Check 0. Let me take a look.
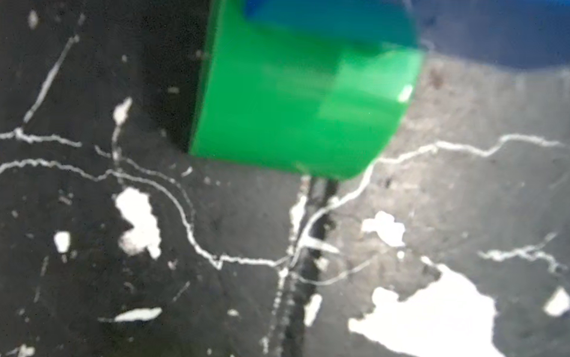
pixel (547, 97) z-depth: 4 inches
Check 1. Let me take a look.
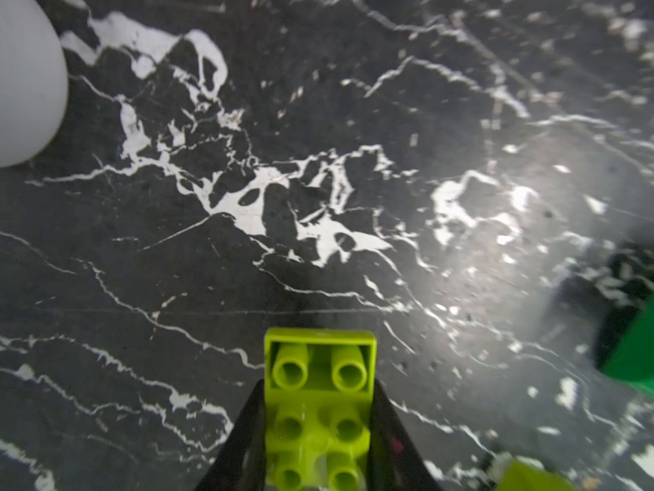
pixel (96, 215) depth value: 4 inches
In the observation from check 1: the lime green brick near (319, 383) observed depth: 3 inches
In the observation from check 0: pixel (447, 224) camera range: 4 inches
